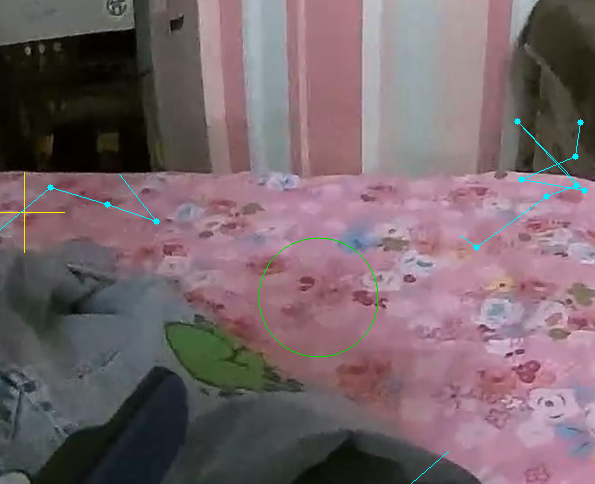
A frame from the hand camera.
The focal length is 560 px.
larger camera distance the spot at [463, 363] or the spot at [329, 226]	The spot at [329, 226]
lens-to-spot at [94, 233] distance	562 mm
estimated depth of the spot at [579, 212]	522 mm
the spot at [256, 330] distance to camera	411 mm
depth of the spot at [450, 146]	1102 mm
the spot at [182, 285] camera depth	469 mm
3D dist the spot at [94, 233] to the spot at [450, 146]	775 mm
